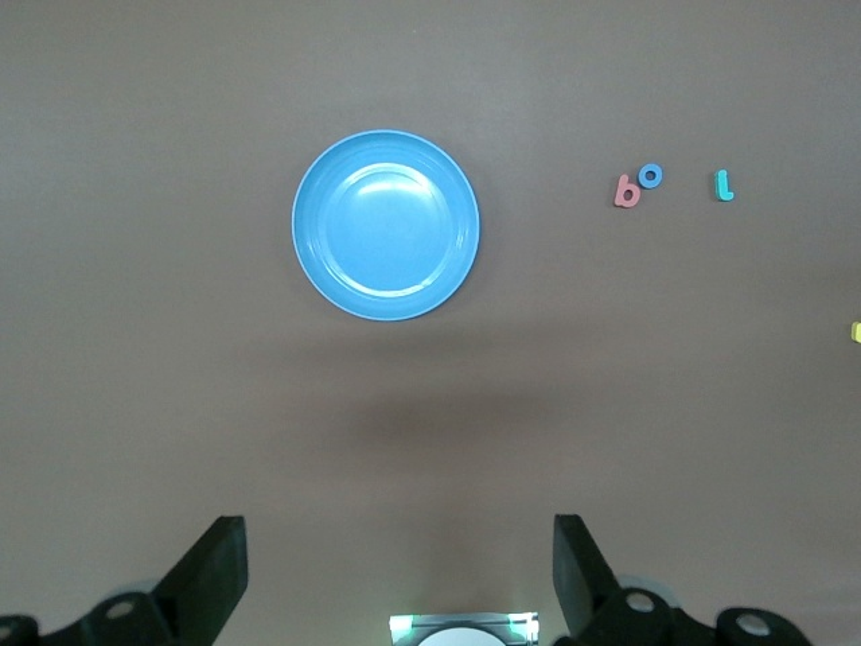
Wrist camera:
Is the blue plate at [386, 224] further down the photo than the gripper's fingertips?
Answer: no
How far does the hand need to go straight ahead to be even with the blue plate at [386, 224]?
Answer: about 41.4 centimetres
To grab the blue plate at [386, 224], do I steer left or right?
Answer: left
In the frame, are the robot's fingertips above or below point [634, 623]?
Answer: above
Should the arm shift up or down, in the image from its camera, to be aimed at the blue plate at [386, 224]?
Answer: up
